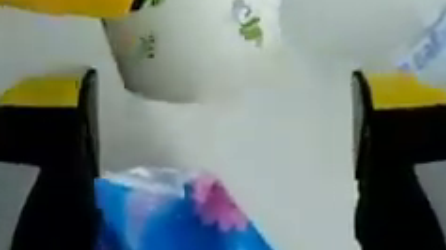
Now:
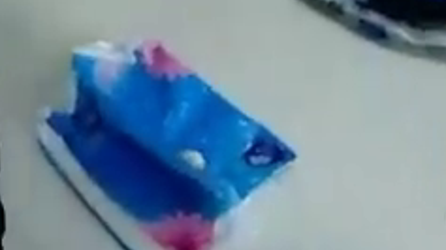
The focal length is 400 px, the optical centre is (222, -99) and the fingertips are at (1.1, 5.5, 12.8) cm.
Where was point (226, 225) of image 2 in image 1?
out of view
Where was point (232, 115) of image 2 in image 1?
out of view
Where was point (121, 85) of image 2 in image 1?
[156, 227]
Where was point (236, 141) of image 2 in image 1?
out of view
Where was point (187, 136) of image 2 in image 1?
out of view
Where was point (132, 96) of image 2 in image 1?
[165, 247]
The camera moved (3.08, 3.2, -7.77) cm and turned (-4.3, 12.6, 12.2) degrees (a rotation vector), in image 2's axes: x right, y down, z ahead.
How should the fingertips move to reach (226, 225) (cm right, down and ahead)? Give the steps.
In image 1: out of view, so can't triangulate
Estimated depth ~ 15.5 cm
Right of the camera ~ 0.2 cm
Down from the camera ~ 16.6 cm
Offset = (right, down, depth) - fingertips = (0.2, 16.6, 15.5) - (1.1, 5.5, 12.8) = (-0.9, 11.1, 2.7) cm
Between the fingers? no
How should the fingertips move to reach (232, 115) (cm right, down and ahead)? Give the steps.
In image 1: out of view, so can't triangulate
Estimated depth ~ 20.8 cm
Right of the camera ~ 0.6 cm
Down from the camera ~ 12.4 cm
Offset = (right, down, depth) - fingertips = (0.6, 12.4, 20.8) - (1.1, 5.5, 12.8) = (-0.5, 6.9, 8.0) cm
Between the fingers? no
